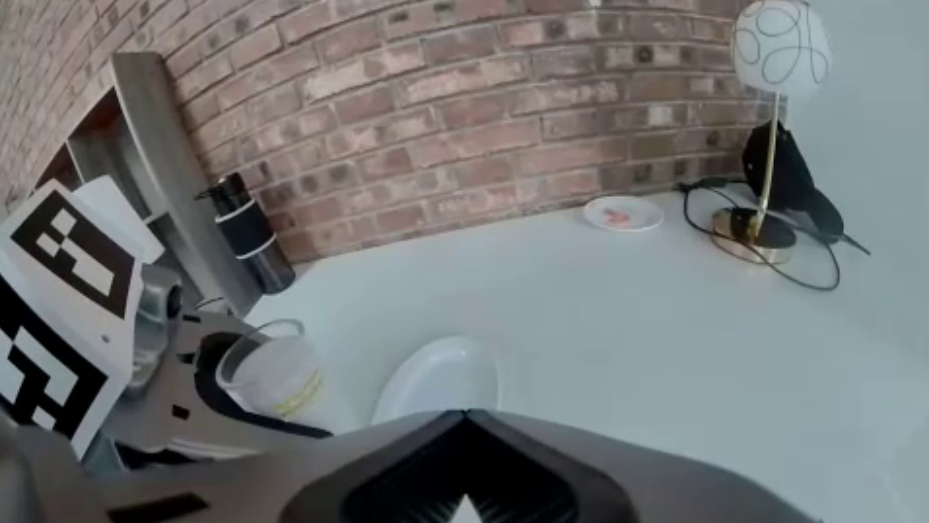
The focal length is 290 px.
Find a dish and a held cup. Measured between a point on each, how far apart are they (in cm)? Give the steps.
Dish: pixel (444, 376), depth: about 31.0 cm
Held cup: pixel (275, 370), depth: about 13.0 cm
Gap across the image: about 9.7 cm
Depth gap = 31.0 - 13.0 = 18.0 cm
Straight-line distance = sqrt(gap across the image^2 + depth gap^2) = sqrt(9.7^2 + 18.0^2) = 20.4 cm
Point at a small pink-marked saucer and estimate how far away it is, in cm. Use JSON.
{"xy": [620, 214], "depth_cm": 51.4}
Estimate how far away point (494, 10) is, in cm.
39.1
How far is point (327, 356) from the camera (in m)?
0.38
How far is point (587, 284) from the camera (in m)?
0.39
